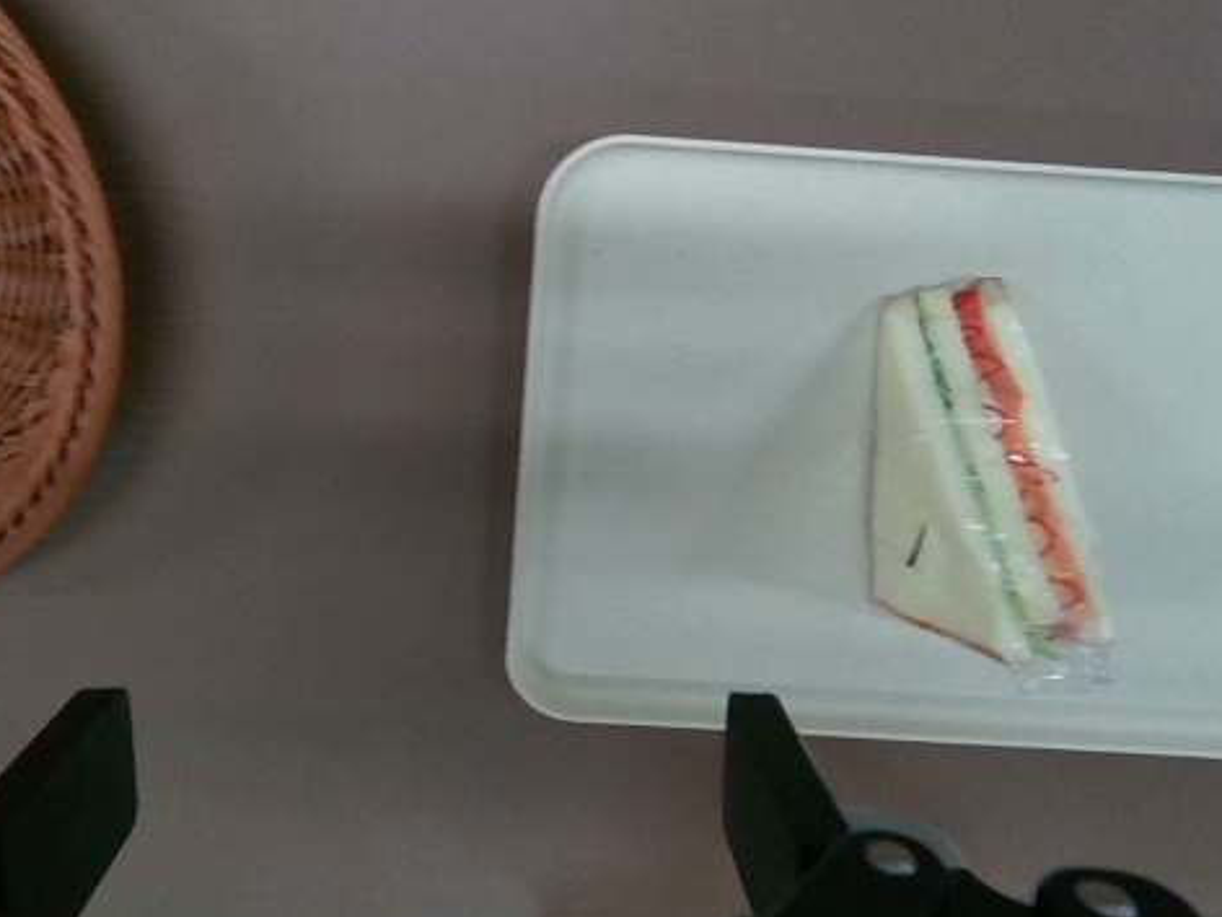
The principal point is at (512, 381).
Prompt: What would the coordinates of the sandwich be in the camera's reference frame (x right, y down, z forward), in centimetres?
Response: (16.6, 5.1, 35.5)

